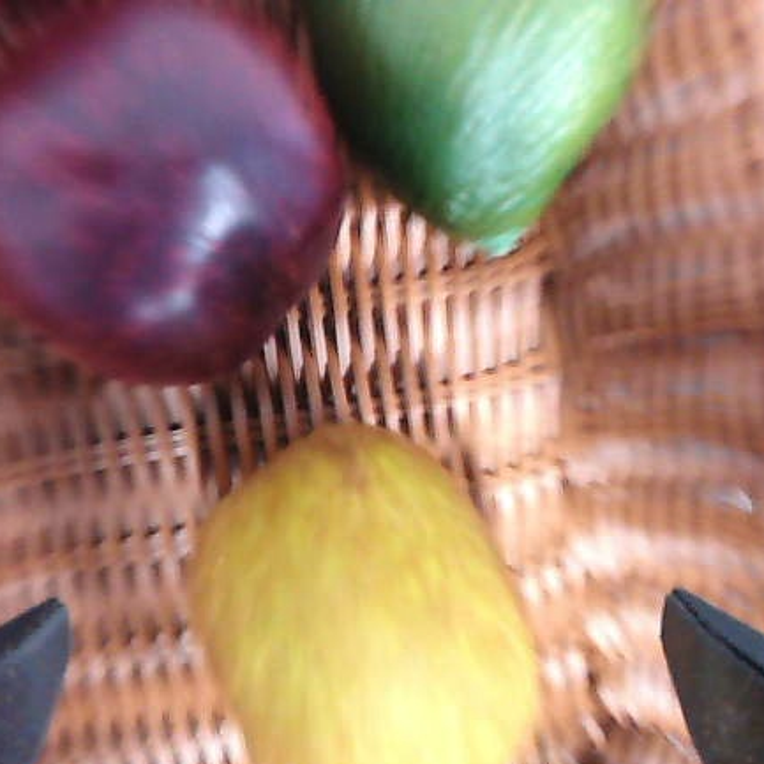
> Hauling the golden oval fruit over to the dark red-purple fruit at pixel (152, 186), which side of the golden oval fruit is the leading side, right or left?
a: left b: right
a: left
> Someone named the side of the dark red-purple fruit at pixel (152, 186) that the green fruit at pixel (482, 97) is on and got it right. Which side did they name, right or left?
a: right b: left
a: right
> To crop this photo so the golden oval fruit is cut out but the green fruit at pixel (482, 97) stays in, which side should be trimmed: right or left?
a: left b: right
a: left
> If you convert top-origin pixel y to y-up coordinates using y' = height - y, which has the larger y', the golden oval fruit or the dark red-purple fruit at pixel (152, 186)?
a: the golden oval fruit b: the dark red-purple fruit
b: the dark red-purple fruit
